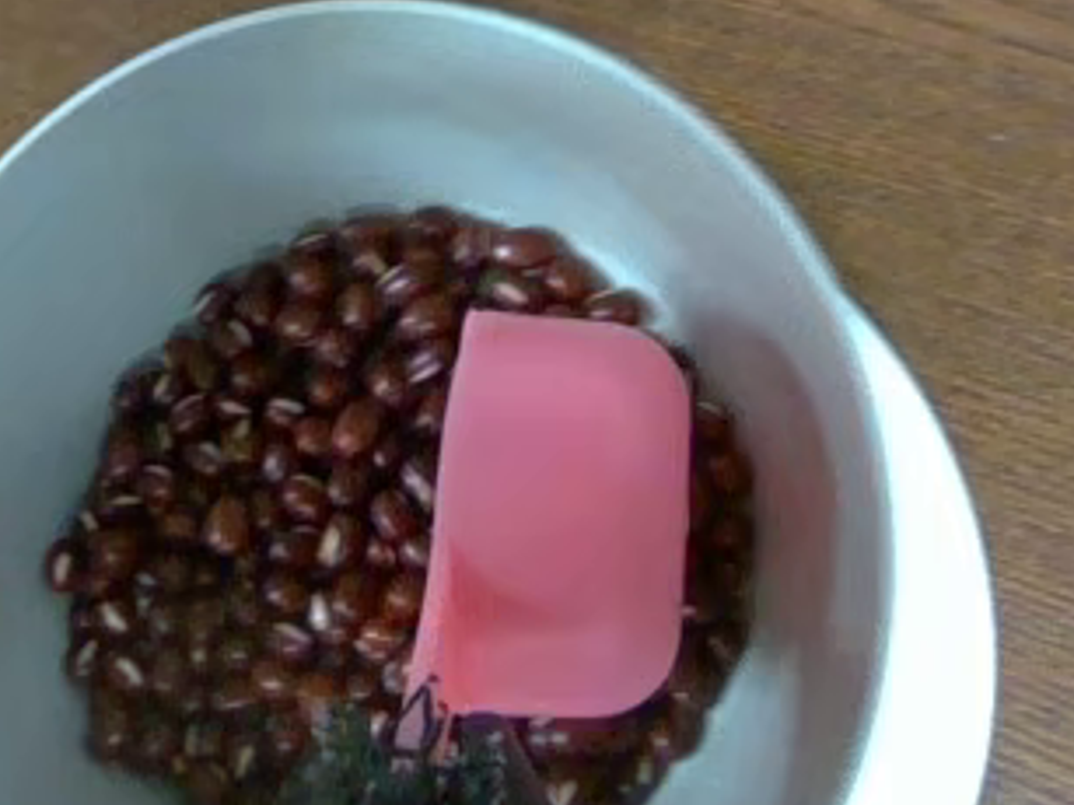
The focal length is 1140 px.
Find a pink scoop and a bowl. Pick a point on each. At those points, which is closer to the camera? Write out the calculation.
Pink scoop: at (557, 540), depth ~ 10.9 cm
Bowl: at (330, 106), depth ~ 14.5 cm
Compare the depths: 10.9 < 14.5
Closer to the camera: pink scoop
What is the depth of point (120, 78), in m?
0.134
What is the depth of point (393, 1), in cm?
12.9
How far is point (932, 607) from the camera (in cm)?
15.3
